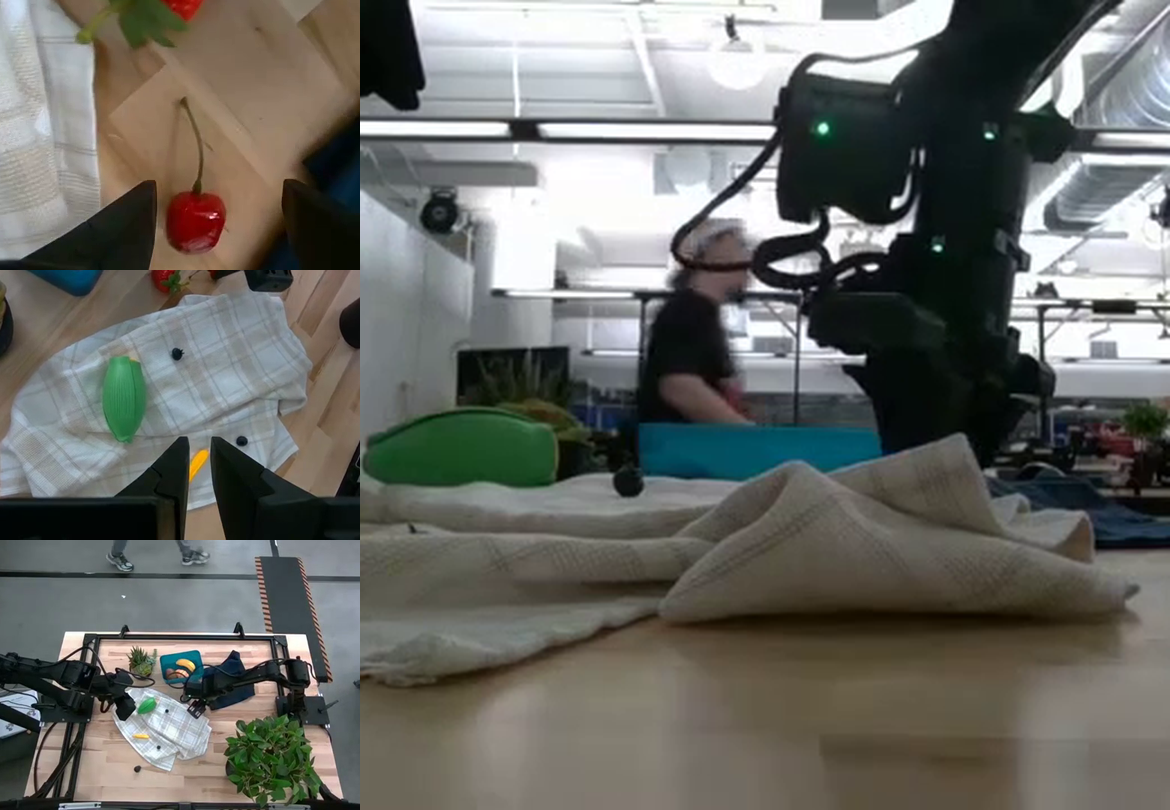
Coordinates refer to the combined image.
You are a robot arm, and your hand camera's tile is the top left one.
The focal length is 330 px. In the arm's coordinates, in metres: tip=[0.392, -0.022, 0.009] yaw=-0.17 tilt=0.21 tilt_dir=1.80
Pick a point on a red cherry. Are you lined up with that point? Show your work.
Red cherry: at (195, 219)
Where the gripper would land: (224, 178)
Gap right in the picture: about -0.010 m
Gap up in the picture: about -0.010 m
Picture right, in the arm's axes = (cos(yaw), sin(yaw)) = (cos(-0.17), sin(-0.17)) = (0.986, -0.169)
Picture up, in the arm's axes = (-sin(yaw), cos(yaw)) = (0.169, 0.986)
Move = gap right * picture right + gap up * picture up = -0.010 * (0.986, -0.169) + (-0.010) * (0.169, 0.986) = (-0.012, -0.008) m
Target = tip + move = (0.392, -0.022) + (-0.012, -0.008) = (0.380, -0.030) m
Length of the move = sqrt((-0.012)^2 + (-0.008)^2) = 0.014 m
Lined up (within 0.02 m)? 0.014 < 0.02, so yes
